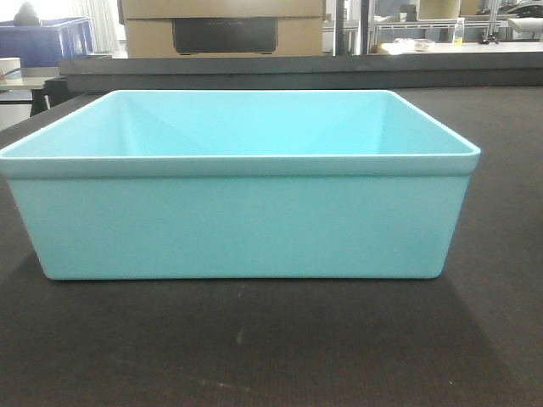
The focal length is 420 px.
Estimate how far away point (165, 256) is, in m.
0.302
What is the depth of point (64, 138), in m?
0.356
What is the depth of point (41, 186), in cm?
27.7
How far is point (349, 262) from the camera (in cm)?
30.3
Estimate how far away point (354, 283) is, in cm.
30.9
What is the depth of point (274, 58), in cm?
101.1
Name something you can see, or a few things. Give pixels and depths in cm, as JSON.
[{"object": "black conveyor side rail", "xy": [461, 70], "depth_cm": 99.2}, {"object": "black conveyor belt", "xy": [472, 334], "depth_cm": 25.9}, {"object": "cardboard box with black handle", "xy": [153, 28], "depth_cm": 101.3}, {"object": "dark blue crate background", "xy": [55, 38], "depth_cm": 169.4}]
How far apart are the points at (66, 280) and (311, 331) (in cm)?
18.6
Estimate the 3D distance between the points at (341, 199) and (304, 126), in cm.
23.0
